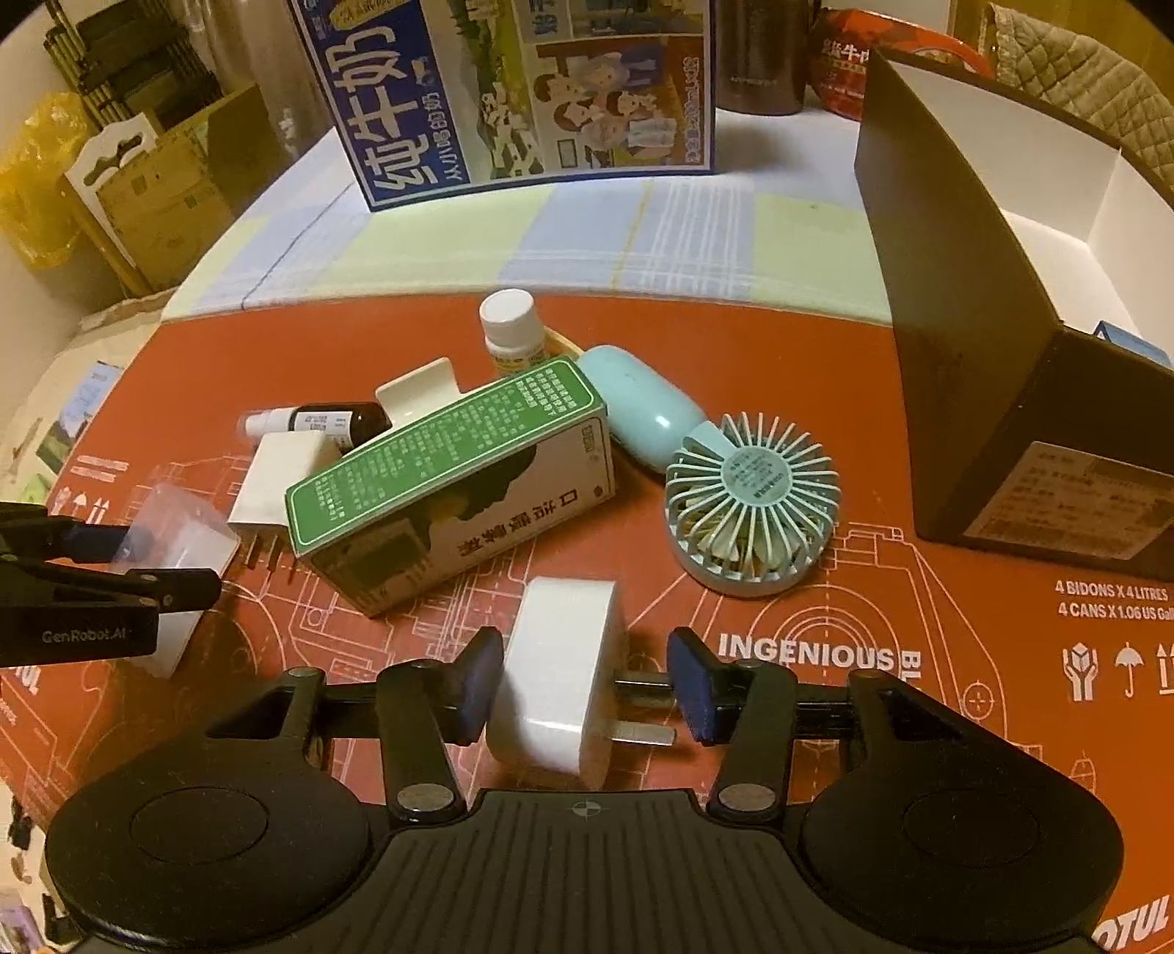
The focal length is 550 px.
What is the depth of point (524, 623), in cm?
13.1
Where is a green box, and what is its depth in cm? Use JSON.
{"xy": [456, 456], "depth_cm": 17.2}
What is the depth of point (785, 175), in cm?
34.5
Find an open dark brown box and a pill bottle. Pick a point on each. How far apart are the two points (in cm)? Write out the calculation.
Open dark brown box: pixel (990, 330), depth ~ 13.5 cm
Pill bottle: pixel (509, 323), depth ~ 22.3 cm
Gap in the image plane ~ 16.4 cm
Depth gap = 22.3 - 13.5 = 8.8 cm
Total distance = sqrt(gap in the image plane**2 + depth gap**2) = sqrt(16.4**2 + 8.8**2) = 18.6 cm
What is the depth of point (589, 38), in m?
0.257
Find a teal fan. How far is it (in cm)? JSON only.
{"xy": [748, 505], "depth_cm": 17.5}
